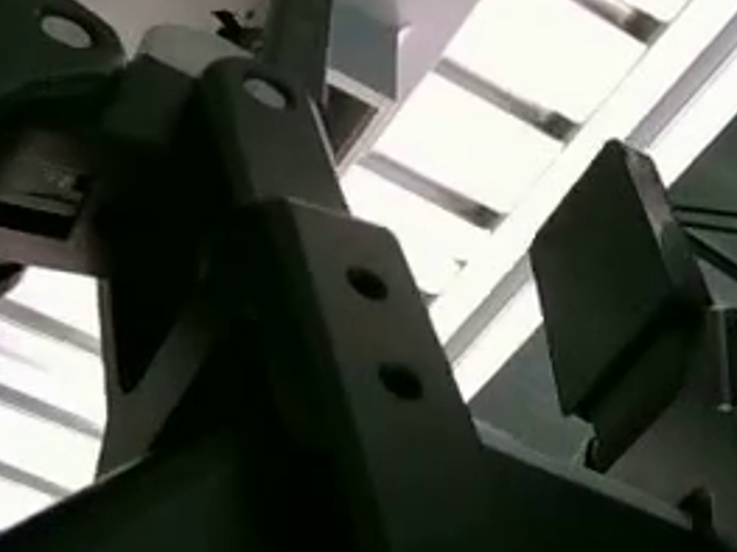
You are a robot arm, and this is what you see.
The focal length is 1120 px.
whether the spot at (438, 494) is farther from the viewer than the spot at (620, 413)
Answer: No.
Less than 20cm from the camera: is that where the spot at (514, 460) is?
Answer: Yes.
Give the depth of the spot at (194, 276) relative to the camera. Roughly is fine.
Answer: Approx. 10cm.
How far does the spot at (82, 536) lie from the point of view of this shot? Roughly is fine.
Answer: Approx. 7cm.
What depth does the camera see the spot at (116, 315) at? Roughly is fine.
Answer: Approx. 11cm.
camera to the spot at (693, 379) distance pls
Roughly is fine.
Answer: Approx. 12cm.
